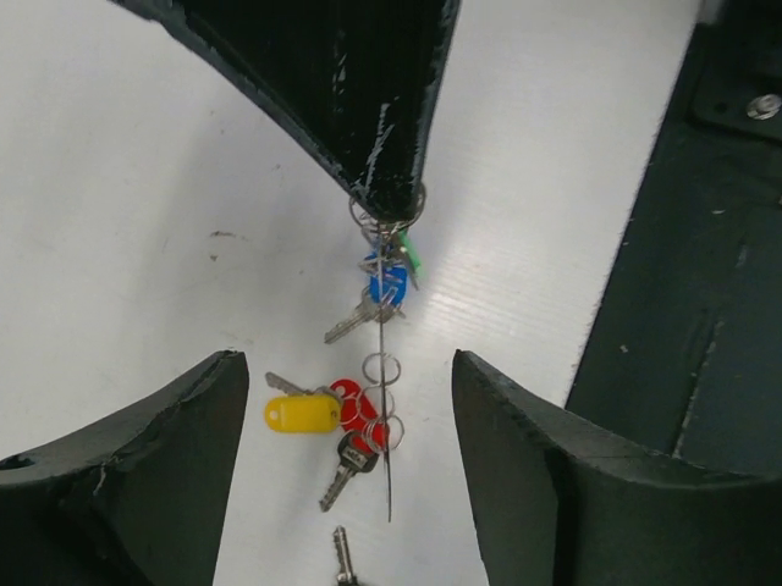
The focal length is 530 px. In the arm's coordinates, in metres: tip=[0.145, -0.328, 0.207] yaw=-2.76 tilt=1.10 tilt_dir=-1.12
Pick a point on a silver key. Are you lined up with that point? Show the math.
Silver key: at (358, 460)
Where the gripper would land if lowered vertically: (394, 392)
Error right in the picture ≈ -0.023 m
Error up in the picture ≈ -0.040 m
Picture right, in the arm's axes = (cos(yaw), sin(yaw)) = (cos(-2.76), sin(-2.76)) = (-0.928, -0.372)
Picture up, in the arm's axes = (-sin(yaw), cos(yaw)) = (0.372, -0.928)
Move = error right · picture right + error up · picture up = -0.023 · (-0.928, -0.372) + (-0.040) · (0.372, -0.928) = (0.006, 0.046) m
Goal = tip + move = (0.145, -0.328) + (0.006, 0.046) = (0.151, -0.282) m
Distance to move = √(0.006² + 0.046²) = 0.046 m
Lined up (within 0.02 m)? 0.046 ≥ 0.02, so no
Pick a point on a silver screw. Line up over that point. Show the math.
Silver screw: at (765, 106)
Where the gripper would land if lowered vertically: (394, 392)
Error right in the picture ≈ 0.210 m
Error up in the picture ≈ 0.152 m
Picture right, in the arm's axes = (cos(yaw), sin(yaw)) = (cos(-2.76), sin(-2.76)) = (-0.928, -0.372)
Picture up, in the arm's axes = (-sin(yaw), cos(yaw)) = (0.372, -0.928)
Move = error right · picture right + error up · picture up = 0.210 · (-0.928, -0.372) + 0.152 · (0.372, -0.928) = (-0.138, -0.219) m
Goal = tip + move = (0.145, -0.328) + (-0.138, -0.219) = (0.007, -0.547) m
Distance to move = √((-0.138)² + (-0.219)²) = 0.259 m
Lined up before the move (within 0.02 m)? 0.259 ≥ 0.02, so no
